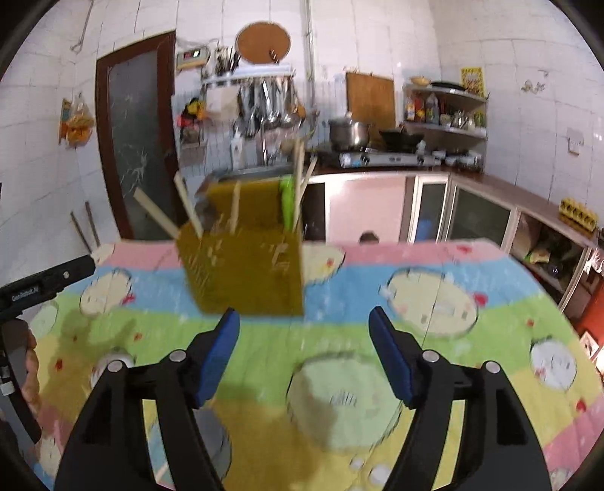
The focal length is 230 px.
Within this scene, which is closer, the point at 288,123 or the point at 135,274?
the point at 135,274

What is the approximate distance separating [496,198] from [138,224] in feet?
7.881

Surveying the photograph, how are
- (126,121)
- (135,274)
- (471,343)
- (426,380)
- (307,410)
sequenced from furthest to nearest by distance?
(126,121) > (135,274) > (471,343) > (307,410) > (426,380)

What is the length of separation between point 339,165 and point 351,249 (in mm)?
857

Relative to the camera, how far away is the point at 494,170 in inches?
52.38

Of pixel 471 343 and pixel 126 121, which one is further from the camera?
pixel 126 121

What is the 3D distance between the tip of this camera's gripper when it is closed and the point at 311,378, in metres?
0.133

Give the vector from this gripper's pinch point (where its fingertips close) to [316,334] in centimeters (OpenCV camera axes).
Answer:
(1.6, 7.0, 14.5)

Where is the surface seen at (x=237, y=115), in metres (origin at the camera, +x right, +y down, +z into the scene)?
(-0.415, -0.843, 1.261)

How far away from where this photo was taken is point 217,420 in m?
0.170

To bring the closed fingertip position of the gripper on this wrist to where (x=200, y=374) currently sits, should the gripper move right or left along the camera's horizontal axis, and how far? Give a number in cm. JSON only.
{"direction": "left", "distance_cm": 3.7}

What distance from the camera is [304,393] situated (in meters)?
0.201

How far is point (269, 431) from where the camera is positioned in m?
0.165

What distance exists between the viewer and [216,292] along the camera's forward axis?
286mm

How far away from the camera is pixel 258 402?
0.193 meters

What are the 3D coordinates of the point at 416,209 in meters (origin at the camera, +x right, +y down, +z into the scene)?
(0.714, -0.244, 1.331)

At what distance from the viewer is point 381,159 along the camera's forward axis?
46.59 inches

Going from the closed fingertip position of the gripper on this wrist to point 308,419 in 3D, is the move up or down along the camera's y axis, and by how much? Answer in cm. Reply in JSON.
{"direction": "down", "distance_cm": 12.4}

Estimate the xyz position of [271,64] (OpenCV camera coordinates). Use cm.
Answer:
(-20.7, -122.0, 117.8)

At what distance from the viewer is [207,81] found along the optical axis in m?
1.062

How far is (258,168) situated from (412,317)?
1306 mm

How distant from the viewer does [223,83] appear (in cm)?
110.9

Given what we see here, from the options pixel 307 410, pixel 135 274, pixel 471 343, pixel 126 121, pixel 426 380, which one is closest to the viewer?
pixel 426 380

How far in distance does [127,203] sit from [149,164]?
0.350 meters

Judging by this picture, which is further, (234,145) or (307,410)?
(234,145)

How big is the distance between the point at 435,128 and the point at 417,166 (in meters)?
0.733

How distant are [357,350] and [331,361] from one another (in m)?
0.034
